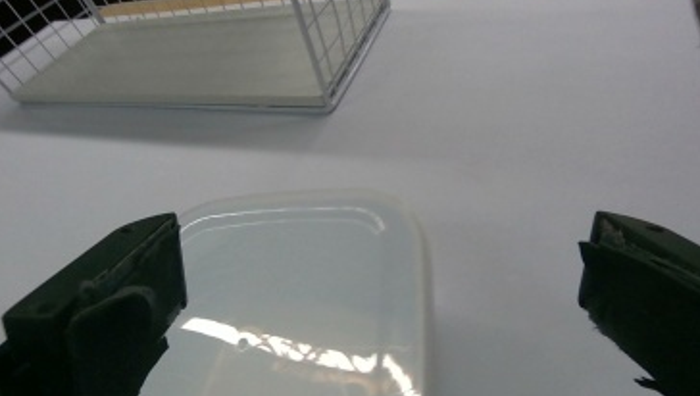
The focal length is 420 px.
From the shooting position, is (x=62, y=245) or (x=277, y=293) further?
(x=62, y=245)

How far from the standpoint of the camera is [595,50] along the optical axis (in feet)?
0.959

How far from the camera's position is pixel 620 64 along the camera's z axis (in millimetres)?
276

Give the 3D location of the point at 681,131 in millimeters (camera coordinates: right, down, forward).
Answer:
(182, -36, 230)

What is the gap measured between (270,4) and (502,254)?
15.10 inches

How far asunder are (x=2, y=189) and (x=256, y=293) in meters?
0.286

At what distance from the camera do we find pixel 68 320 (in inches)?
2.30

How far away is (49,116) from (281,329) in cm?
38.0

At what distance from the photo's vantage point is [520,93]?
28.0cm

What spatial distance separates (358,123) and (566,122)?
0.132m

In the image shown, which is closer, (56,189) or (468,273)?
(468,273)

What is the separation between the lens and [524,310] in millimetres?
183

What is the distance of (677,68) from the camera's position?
26.3 centimetres

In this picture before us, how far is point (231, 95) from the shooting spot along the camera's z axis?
0.338 metres

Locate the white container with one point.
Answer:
(304, 310)

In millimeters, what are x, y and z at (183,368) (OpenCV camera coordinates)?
(-82, 84, 203)

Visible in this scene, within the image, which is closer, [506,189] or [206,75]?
[506,189]

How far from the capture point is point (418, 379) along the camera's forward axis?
0.174m
